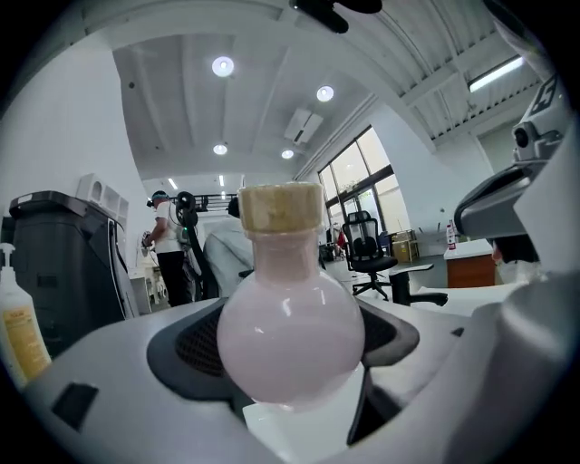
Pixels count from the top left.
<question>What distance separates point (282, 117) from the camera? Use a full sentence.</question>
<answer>From where the picture was taken, point (282, 117) is about 432 cm away.</answer>
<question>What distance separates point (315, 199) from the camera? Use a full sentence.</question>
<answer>From where the picture was taken, point (315, 199) is about 7 cm away.</answer>
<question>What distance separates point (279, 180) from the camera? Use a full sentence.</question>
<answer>From where the picture was taken, point (279, 180) is about 682 cm away.</answer>
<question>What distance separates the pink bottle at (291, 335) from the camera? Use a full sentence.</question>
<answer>From where the picture was taken, the pink bottle at (291, 335) is about 6 cm away.</answer>
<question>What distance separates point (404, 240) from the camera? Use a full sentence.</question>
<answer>From where the picture was taken, point (404, 240) is about 268 cm away.</answer>
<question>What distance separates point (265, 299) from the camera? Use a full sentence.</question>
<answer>From where the picture was taken, point (265, 299) is about 8 cm away.</answer>
